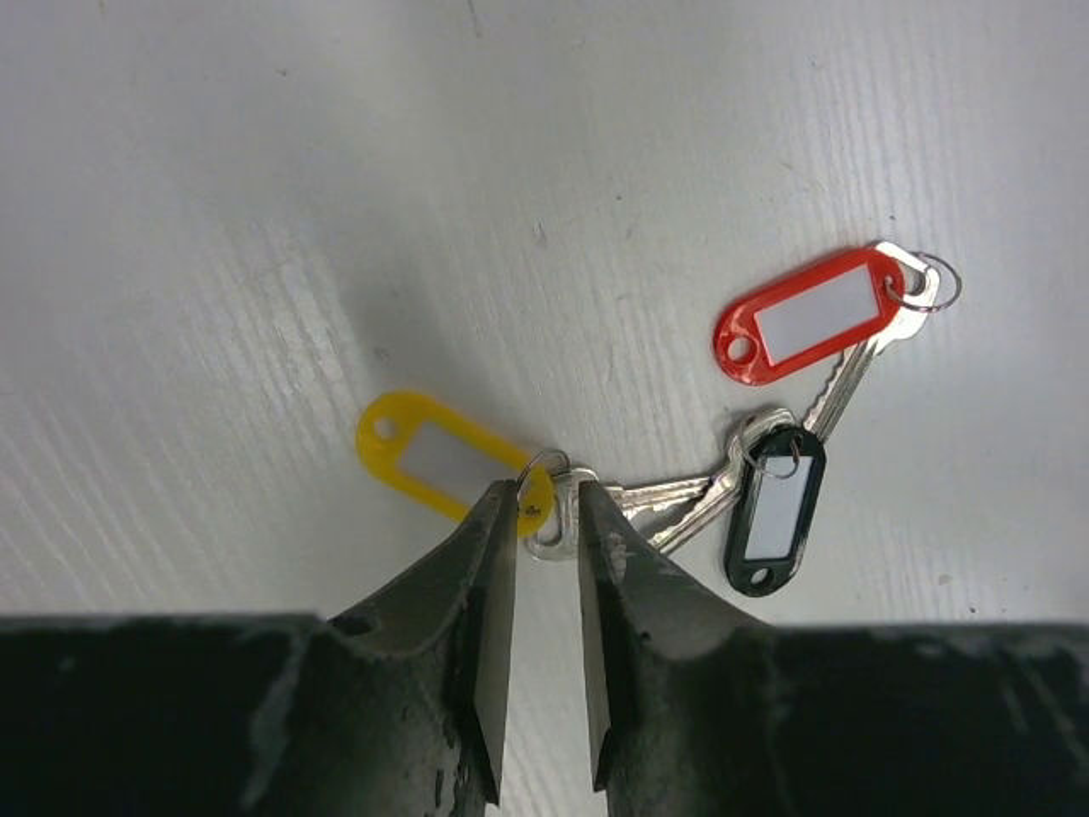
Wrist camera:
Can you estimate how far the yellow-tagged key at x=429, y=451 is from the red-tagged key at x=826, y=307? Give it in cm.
10 centimetres
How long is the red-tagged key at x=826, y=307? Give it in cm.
5 centimetres
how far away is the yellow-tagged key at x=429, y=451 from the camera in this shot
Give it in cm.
15 centimetres
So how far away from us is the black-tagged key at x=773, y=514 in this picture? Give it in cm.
17 centimetres
